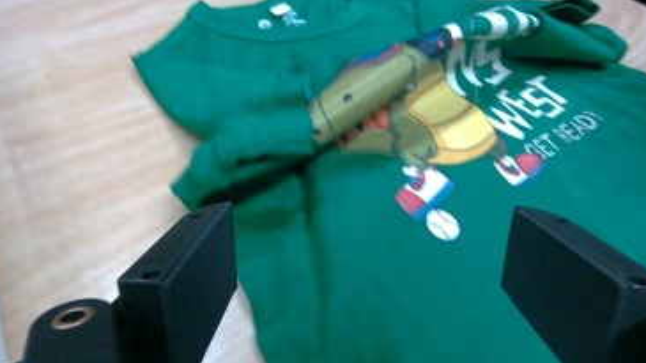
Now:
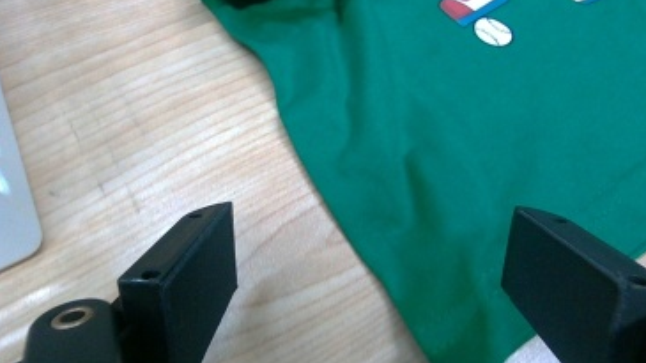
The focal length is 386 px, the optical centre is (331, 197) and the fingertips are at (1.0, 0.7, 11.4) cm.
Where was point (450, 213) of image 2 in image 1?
out of view
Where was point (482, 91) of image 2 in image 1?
[435, 292]
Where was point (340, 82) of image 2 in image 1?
[310, 294]
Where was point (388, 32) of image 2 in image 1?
[351, 233]
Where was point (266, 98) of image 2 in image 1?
[244, 315]
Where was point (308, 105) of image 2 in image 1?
[282, 323]
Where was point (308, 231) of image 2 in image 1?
out of view
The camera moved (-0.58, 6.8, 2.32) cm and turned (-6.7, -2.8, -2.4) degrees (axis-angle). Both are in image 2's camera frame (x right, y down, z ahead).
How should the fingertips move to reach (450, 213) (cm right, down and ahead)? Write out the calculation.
Match in image 1: out of view, so can't triangulate
Depth ≈ 12.5 cm
Right of the camera = (x - centre x) * depth / focal length = (450 - 331) * 12.5 / 386 = 3.9 cm
Down from the camera = (y - centre y) * depth / focal length = (213 - 197) * 12.5 / 386 = 0.5 cm
From the fingertips = (right, down, depth) - fingertips = (3.9, 0.5, 12.5) - (1.0, 0.7, 11.4) = (2.9, -0.2, 1.1) cm
Is that point where the fingertips would close? maybe
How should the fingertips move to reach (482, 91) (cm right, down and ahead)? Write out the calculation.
Match in image 1: (435, 292)
Lens distortion: small
Without the rotation = (435, 292) rotated by (6.7, 2.8, 2.4) degrees = (450, 251)
Disparity in y = 251 - 91 = 160 px
Pixels from centre = 251 - 197 = 54 px
Depth = (focal length * move down - pixels from centre * move ahead) / disparity = (386 * 6.8 - 54 * 2.32) / 160 = (2624.8 - 125.28) / 160 = 2499.52 / 160 = 15.6 cm
Right of the camera = (x - centre x) * depth / focal length = (482 - 331) * 15.6 / 386 = 6.1 cm
Down from the camera = (y - centre y) * depth / focal length = (91 - 197) * 15.6 / 386 = -4.3 cm
From the fingertips = (right, down, depth) - fingertips = (6.1, -4.3, 15.6) - (1.0, 0.7, 11.4) = (5.1, -5.0, 4.2) cm
Is that point where the fingertips would close? no
